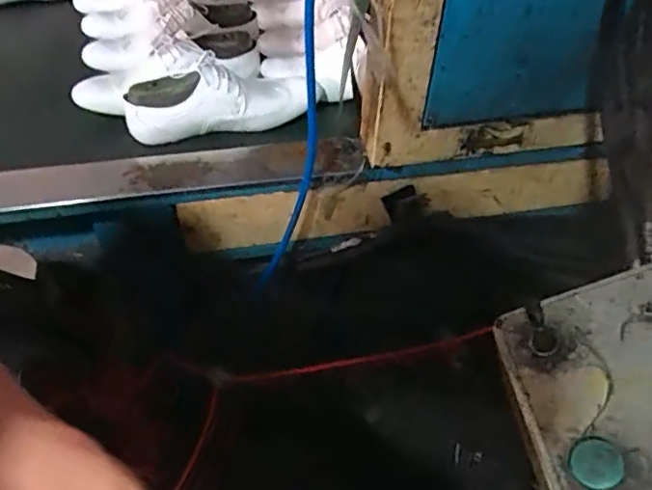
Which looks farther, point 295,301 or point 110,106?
point 295,301

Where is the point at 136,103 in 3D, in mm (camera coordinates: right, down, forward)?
(-266, -198, 831)

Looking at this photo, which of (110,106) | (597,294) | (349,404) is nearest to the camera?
(597,294)

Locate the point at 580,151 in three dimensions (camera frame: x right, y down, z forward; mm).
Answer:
(397, -145, 924)

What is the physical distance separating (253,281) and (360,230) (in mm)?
219

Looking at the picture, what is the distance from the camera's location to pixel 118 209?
809 mm

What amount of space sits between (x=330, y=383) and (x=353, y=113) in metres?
0.61

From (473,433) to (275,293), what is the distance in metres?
0.60

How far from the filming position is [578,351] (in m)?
0.57

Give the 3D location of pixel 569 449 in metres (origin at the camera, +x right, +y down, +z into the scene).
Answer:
(0.218, 0.184, 0.531)

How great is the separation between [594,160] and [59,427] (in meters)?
0.86

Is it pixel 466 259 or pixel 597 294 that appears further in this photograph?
pixel 466 259

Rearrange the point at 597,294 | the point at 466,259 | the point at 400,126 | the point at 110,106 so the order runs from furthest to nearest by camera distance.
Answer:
the point at 466,259 → the point at 110,106 → the point at 400,126 → the point at 597,294

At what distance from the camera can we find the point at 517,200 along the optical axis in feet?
3.17

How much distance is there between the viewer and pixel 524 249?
3.257 ft

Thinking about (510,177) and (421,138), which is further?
(510,177)

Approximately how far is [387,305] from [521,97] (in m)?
0.41

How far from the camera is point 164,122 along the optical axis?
2.791ft

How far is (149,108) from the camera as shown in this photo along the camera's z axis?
2.698ft

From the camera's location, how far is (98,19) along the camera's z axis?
1.02 meters

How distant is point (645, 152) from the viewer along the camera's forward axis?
2.988ft

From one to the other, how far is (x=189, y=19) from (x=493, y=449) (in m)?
1.06

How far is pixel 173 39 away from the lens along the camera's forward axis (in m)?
0.90
